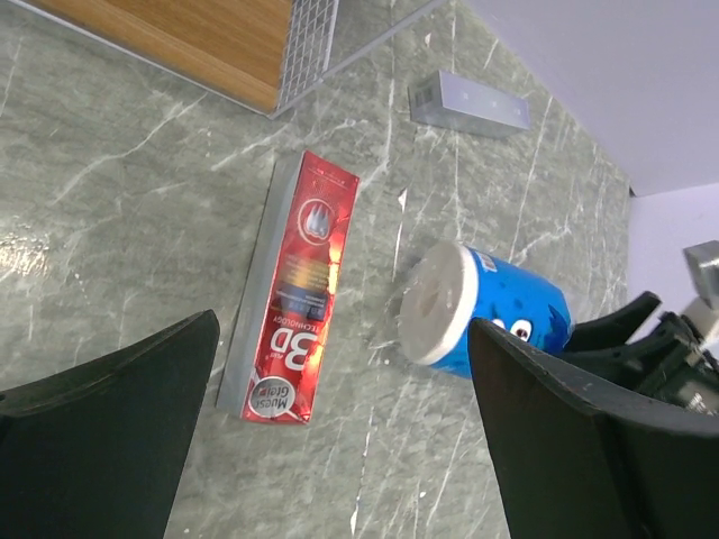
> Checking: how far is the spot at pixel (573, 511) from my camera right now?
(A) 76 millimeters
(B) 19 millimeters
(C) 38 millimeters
(A) 76 millimeters
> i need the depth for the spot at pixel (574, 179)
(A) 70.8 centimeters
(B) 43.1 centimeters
(A) 70.8 centimeters
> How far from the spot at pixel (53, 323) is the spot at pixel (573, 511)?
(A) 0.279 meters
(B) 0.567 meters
(A) 0.279 meters
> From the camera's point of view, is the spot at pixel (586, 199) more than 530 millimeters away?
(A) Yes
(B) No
(A) Yes
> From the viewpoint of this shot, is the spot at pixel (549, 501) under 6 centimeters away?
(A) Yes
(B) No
(B) No
